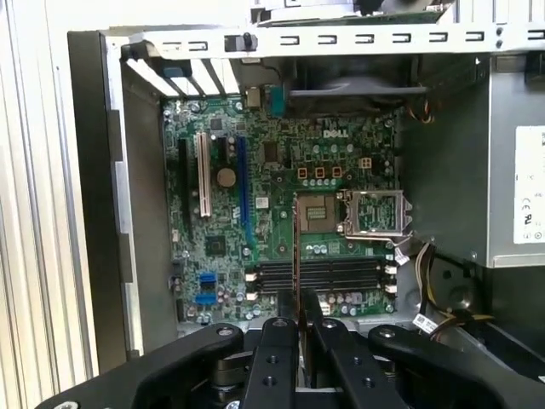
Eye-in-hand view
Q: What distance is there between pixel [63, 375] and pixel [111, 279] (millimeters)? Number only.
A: 276
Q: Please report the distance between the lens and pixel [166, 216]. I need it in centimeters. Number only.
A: 35.8
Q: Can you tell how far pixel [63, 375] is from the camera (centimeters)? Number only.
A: 39.0
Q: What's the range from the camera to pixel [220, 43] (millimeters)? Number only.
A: 194
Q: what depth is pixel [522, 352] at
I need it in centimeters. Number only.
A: 28.8
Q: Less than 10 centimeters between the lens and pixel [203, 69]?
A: no
